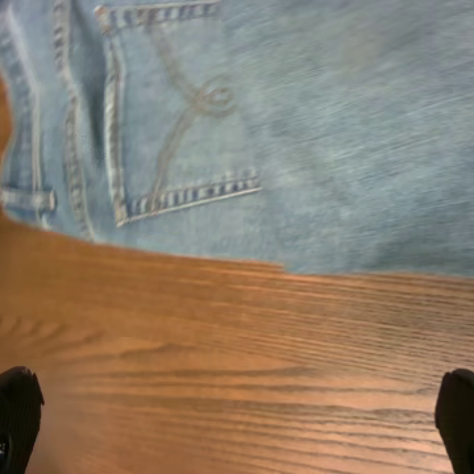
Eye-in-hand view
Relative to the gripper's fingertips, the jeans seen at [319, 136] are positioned 4.5 cm right, 2.1 cm up and 17.6 cm forward.
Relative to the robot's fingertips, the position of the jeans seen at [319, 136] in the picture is higher.
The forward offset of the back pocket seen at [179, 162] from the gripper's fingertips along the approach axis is 21.9 cm.
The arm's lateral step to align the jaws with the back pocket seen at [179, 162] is 4.2 cm left.
